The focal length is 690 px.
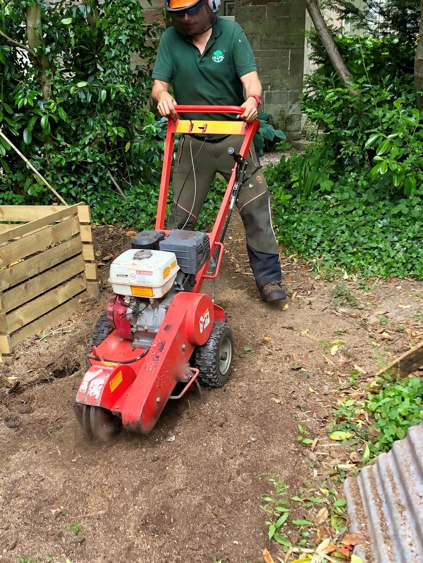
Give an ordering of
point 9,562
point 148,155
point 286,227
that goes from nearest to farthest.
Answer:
point 9,562
point 286,227
point 148,155

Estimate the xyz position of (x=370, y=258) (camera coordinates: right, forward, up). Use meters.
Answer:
(1.33, 5.92, 0.18)

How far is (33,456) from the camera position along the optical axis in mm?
3559

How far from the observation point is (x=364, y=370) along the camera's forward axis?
14.2ft

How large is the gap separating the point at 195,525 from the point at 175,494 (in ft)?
0.71

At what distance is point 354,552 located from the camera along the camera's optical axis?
2.89 metres

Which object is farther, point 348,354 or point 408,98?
point 408,98

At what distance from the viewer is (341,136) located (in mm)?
7091

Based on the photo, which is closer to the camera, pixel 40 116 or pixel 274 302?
pixel 274 302

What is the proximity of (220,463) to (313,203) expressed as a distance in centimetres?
391

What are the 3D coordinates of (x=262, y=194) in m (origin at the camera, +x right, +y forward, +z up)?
(0.35, 4.92, 0.60)

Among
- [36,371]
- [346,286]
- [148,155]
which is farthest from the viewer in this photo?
[148,155]

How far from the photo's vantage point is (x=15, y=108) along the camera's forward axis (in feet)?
22.7

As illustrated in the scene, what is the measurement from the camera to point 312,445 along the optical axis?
3.61 metres

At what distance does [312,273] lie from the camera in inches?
232

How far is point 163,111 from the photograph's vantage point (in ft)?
14.2

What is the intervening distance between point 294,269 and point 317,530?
321cm

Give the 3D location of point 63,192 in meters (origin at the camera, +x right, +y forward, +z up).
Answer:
(-1.54, 7.19, 0.93)

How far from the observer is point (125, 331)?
3.79 metres

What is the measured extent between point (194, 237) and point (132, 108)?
3985 millimetres

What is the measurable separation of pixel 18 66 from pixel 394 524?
19.4 ft

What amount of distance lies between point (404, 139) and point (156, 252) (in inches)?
142
